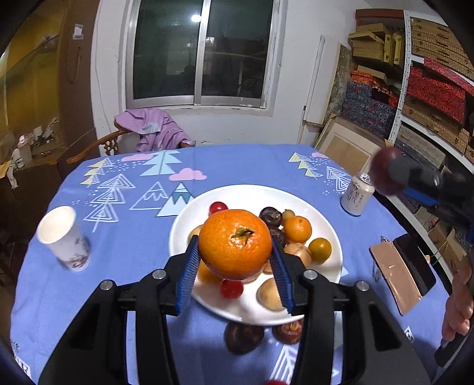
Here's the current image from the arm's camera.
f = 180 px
How wide does the hand have to open to take the large orange @ [234, 238]?
=> 4.3 cm
Looking at this photo, what's the depth of the drink can @ [361, 189]?
=> 32.9 cm
